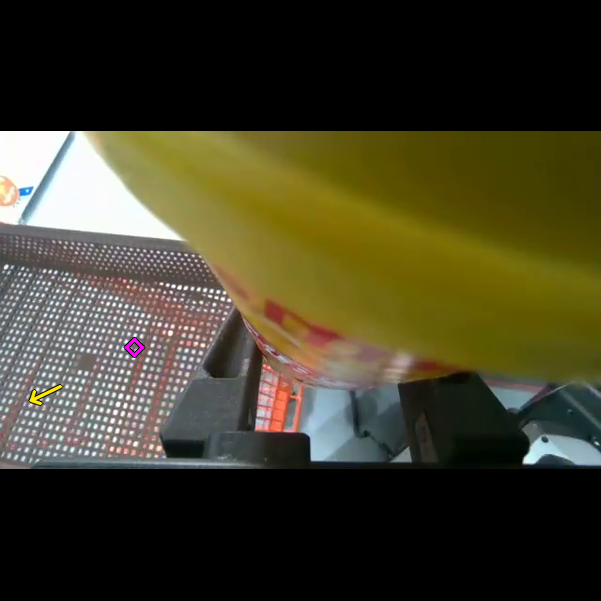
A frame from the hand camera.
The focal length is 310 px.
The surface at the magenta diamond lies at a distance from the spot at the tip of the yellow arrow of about 16 cm.
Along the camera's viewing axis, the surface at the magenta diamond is 45 cm out.
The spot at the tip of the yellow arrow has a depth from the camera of 44 cm.
